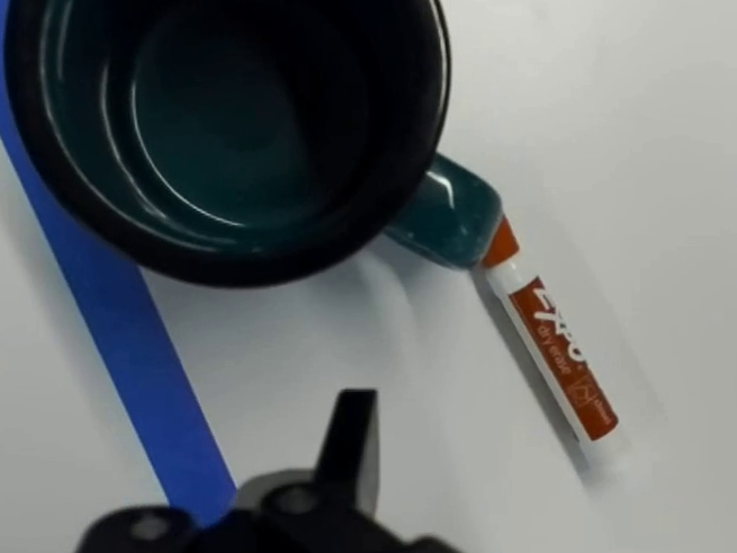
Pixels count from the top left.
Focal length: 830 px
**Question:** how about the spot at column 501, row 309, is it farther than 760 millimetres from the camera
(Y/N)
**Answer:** N.

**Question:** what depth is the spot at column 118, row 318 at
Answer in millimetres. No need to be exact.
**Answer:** 296 millimetres.

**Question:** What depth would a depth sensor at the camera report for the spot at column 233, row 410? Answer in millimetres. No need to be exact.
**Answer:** 301 millimetres.

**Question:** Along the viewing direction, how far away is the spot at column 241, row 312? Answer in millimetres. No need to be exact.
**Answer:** 299 millimetres.

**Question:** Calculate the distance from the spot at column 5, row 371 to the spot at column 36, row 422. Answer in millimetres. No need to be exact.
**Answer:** 21 millimetres.

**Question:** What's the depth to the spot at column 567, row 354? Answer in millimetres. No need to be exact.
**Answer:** 296 millimetres.

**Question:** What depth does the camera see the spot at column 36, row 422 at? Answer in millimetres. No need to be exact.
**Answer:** 296 millimetres.

